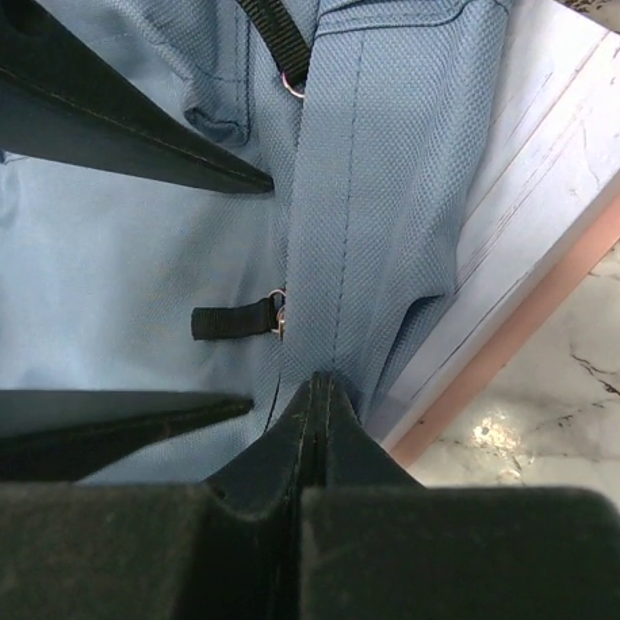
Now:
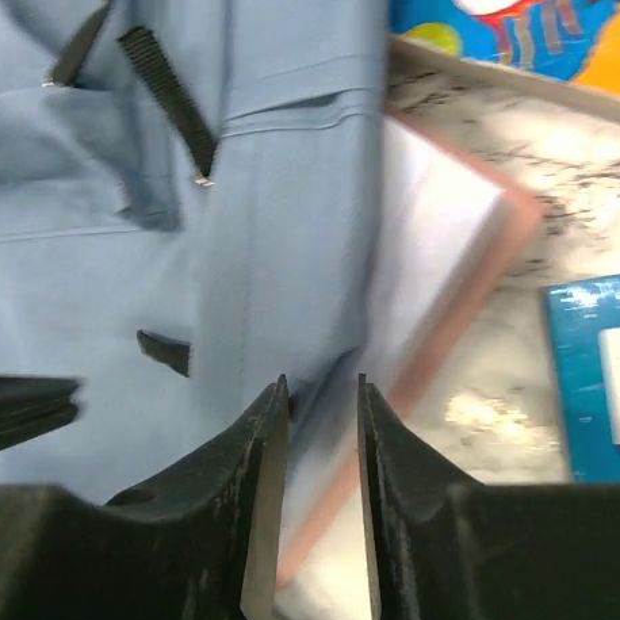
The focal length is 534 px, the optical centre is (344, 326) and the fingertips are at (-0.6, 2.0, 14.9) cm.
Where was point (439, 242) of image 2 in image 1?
[583, 156]
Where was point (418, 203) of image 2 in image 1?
[569, 101]
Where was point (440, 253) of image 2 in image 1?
[583, 169]
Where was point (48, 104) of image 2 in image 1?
out of view
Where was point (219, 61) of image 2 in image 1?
out of view
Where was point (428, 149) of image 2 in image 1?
[594, 27]
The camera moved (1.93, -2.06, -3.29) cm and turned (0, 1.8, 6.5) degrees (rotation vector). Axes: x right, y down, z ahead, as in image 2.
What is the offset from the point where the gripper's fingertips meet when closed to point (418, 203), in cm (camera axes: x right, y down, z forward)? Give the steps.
Match in image 1: (569, 101)
Lens distortion: small
With the camera's turn undone = (569, 101) rotated by (0, -1.8, -6.5) degrees = (523, 81)
Parallax in y = 81 - 203 = -122 px
Pixels from centre = 81 - 326 = -245 px
Depth = (focal length * move down - pixels from centre * move ahead) / parallax = (534 * (-2.06) - (-245) * (-3.29)) / (-122) = (-1100.04 - 806.05) / (-122) = -1906.09 / (-122) = 15.6 cm
Right of the camera = (x - centre x) * depth / focal length = (418 - 344) * 15.6 / 534 = 2.2 cm
Down from the camera = (y - centre y) * depth / focal length = (203 - 326) * 15.6 / 534 = -3.6 cm
Offset = (right, down, depth) - fingertips = (2.2, -3.6, 15.6) - (-0.6, 2.0, 14.9) = (2.8, -5.6, 0.7) cm
Between the fingers? no
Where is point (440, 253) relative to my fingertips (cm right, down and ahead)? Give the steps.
Match in image 1: (583, 169)
Lens distortion: small
With the camera's turn undone = (583, 169) rotated by (0, -1.8, -6.5) degrees = (544, 146)
Parallax in y = 146 - 253 = -107 px
Pixels from centre = 146 - 326 = -180 px
Depth = (focal length * move down - pixels from centre * move ahead) / parallax = (534 * (-2.06) - (-180) * (-3.29)) / (-107) = (-1100.04 - 592.2) / (-107) = -1692.24 / (-107) = 15.8 cm
Right of the camera = (x - centre x) * depth / focal length = (440 - 344) * 15.8 / 534 = 2.8 cm
Down from the camera = (y - centre y) * depth / focal length = (253 - 326) * 15.8 / 534 = -2.2 cm
Offset = (right, down, depth) - fingertips = (2.8, -2.2, 15.8) - (-0.6, 2.0, 14.9) = (3.4, -4.2, 0.9) cm
Between the fingers? no
